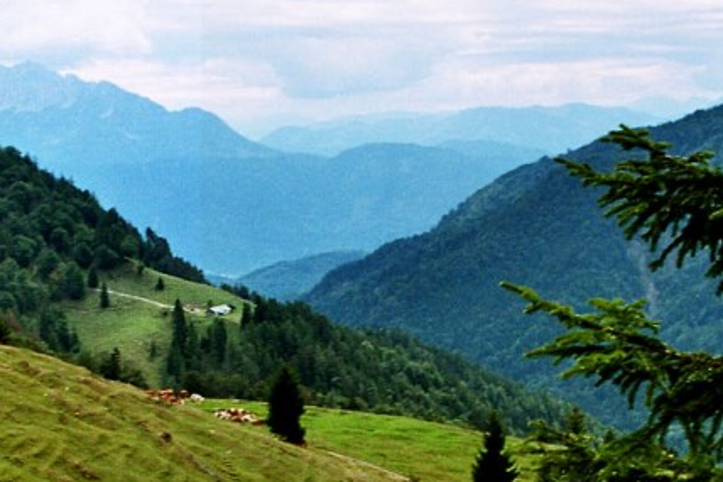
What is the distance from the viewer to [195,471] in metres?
45.1

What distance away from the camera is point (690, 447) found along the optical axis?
6.15 metres

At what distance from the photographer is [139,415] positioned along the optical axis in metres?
50.6

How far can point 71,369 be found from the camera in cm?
5491

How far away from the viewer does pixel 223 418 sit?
67.7m

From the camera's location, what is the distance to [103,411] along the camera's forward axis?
157ft

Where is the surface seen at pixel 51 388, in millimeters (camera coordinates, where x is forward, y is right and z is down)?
(48306, -17348, 8209)

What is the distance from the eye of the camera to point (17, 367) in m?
49.7

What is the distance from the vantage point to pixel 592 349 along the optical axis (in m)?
5.89

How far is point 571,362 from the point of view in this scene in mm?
6313

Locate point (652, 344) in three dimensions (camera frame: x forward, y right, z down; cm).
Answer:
(583, 170, 64)
